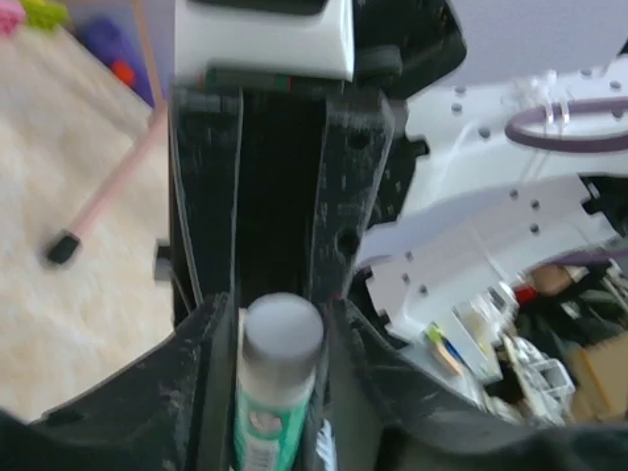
Which is the far one, the spot at pixel x=81, y=333 or the spot at pixel x=370, y=160?
(A) the spot at pixel x=81, y=333
(B) the spot at pixel x=370, y=160
(A) the spot at pixel x=81, y=333
How far into the scene is the spot at pixel x=263, y=400, counting from the camera?
(A) 0.145 m
(B) 0.103 m
(A) 0.145 m
Compute the depth of the spot at pixel x=562, y=191 in camera coordinates.
(A) 0.438 m
(B) 0.297 m
(A) 0.438 m
The spot at pixel x=66, y=156 or the spot at pixel x=220, y=331: which one is farther away from the camera?
(A) the spot at pixel x=66, y=156
(B) the spot at pixel x=220, y=331
(A) the spot at pixel x=66, y=156
Please tell me the depth of the spot at pixel x=49, y=189 as seen from the camera.
(A) 1.759 m
(B) 0.245 m
(C) 0.473 m
(D) 0.912 m
(C) 0.473 m
How far is the spot at pixel x=220, y=331 away from the spot at pixel x=562, y=191?
(A) 0.203 m
(B) 0.108 m
(C) 0.057 m
(D) 0.384 m
(D) 0.384 m
